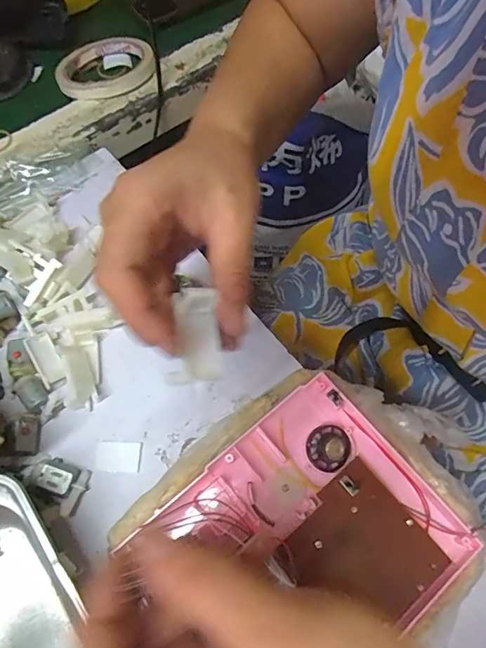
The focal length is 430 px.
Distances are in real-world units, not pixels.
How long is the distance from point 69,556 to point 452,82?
0.34m

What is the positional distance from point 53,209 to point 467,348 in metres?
0.35

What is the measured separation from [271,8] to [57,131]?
0.717 feet

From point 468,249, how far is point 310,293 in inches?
7.88

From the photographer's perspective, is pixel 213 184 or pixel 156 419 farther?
pixel 156 419

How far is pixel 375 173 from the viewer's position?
26.0cm

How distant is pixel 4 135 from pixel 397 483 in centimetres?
44.4

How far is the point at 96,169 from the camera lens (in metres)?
0.41

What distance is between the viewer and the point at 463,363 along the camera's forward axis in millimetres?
307

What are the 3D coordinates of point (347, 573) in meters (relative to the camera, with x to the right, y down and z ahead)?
(0.057, 0.136, 0.235)

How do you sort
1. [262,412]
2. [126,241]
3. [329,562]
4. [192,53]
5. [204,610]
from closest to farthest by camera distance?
[204,610], [126,241], [329,562], [262,412], [192,53]

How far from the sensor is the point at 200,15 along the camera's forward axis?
514 mm

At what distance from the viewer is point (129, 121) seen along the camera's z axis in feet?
1.41

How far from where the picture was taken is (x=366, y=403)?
0.921 ft

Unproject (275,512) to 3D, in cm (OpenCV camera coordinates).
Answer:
(2.0, 11.5, 26.2)

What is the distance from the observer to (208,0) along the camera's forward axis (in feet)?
1.70

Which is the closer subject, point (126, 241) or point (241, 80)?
point (126, 241)

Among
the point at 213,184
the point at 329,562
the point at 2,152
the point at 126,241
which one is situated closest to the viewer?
the point at 126,241

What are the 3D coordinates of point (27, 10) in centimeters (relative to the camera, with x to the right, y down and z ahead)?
(-23.6, -34.1, 47.0)

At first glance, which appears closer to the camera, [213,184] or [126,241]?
[126,241]

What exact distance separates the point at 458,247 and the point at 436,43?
99mm

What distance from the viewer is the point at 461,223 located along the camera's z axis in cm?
21.9

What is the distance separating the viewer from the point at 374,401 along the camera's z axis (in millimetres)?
284
